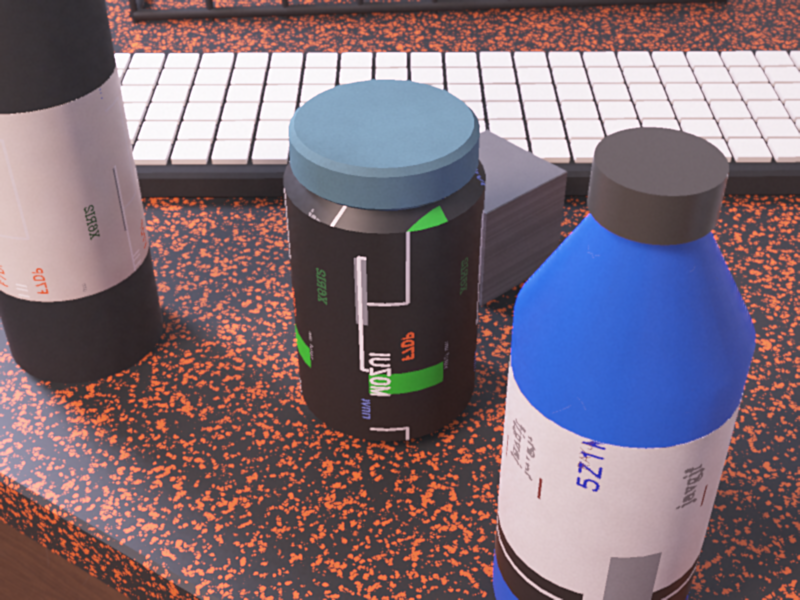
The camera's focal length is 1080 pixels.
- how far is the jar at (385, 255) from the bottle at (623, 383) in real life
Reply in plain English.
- Measured point to point, the bottle at (623, 383) and the jar at (385, 255) are 102 mm apart.
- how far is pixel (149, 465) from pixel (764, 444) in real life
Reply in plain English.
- Measured point to point, pixel (764, 444) and pixel (149, 465) are 218 mm apart.
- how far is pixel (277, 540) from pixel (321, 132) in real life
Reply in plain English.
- Measured point to point, pixel (321, 132) and pixel (277, 540) are 132 mm apart.
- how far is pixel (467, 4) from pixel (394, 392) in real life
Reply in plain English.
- Measured point to point, pixel (394, 392) and pixel (467, 4) are 377 mm apart.
